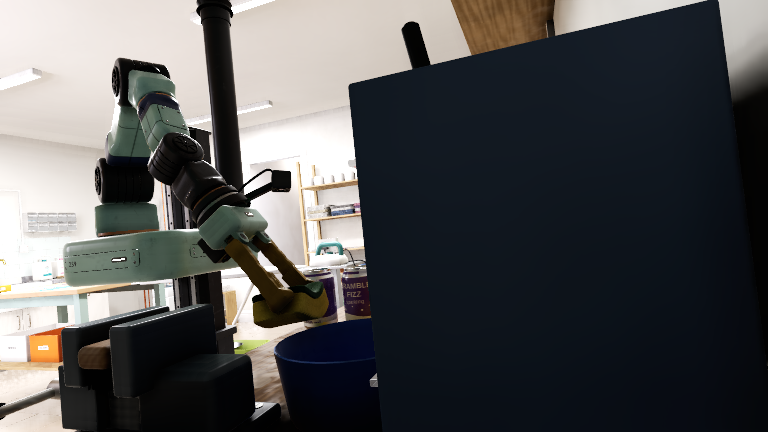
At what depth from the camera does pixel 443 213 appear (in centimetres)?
18.6

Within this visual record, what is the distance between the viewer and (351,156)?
201.70 inches

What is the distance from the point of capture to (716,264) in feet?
0.500

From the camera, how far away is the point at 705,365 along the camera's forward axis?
0.153m

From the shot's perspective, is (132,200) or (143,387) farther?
(132,200)

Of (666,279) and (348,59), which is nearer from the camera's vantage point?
(666,279)

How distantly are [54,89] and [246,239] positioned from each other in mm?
4514

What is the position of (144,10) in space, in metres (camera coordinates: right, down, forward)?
(-1.555, -1.335, 2.714)

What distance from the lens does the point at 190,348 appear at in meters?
0.403

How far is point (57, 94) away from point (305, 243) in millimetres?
2762

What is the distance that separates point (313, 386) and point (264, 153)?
549.0 cm

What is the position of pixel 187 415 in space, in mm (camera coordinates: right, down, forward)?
(-164, 167, 349)

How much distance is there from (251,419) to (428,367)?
0.272 meters

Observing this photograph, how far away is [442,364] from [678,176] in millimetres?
120

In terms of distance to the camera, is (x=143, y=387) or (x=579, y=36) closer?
(x=579, y=36)

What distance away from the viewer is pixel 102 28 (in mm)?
2875

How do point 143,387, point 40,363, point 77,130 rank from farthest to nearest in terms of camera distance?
point 77,130, point 40,363, point 143,387

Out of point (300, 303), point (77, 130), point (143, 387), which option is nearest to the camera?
point (143, 387)

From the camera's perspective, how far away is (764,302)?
186 mm

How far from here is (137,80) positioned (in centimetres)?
56.8

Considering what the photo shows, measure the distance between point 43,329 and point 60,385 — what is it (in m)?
4.186

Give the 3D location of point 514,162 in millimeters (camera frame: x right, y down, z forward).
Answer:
(55, -23, 176)

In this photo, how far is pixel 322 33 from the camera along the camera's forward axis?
3.262 m
